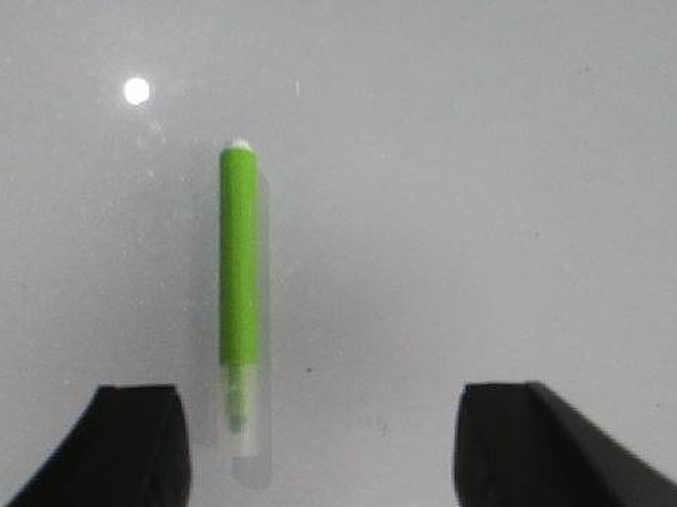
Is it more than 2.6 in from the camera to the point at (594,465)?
Yes.
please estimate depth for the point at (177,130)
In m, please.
0.323 m.
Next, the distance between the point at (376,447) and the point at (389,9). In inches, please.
7.9 in.
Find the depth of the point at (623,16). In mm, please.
343 mm.
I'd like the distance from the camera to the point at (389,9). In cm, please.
34.2 cm.
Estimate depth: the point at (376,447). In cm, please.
28.8 cm.
